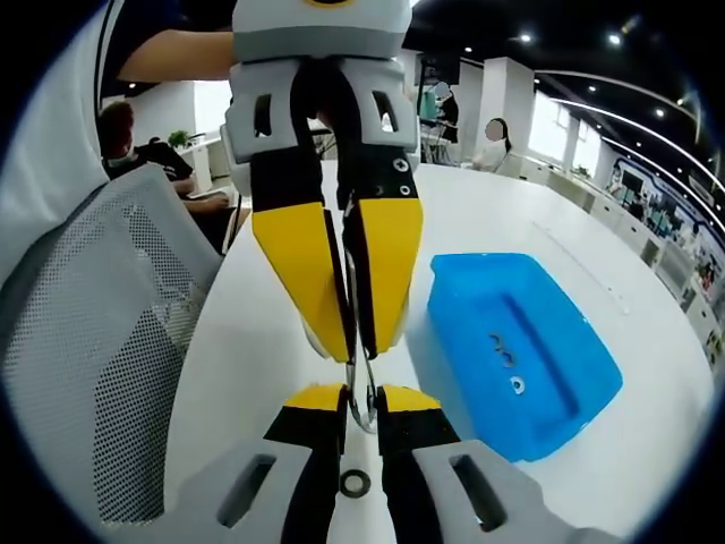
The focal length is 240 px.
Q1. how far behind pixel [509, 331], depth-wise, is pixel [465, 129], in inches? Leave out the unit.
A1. 133.2

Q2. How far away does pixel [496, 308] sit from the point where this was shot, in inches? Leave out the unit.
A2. 8.6

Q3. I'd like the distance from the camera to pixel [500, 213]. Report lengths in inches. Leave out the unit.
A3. 17.4

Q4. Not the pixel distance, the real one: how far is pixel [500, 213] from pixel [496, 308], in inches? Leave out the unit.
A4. 12.6

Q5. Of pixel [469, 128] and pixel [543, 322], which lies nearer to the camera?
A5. pixel [543, 322]

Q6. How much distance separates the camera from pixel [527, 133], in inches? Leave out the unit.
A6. 116.8

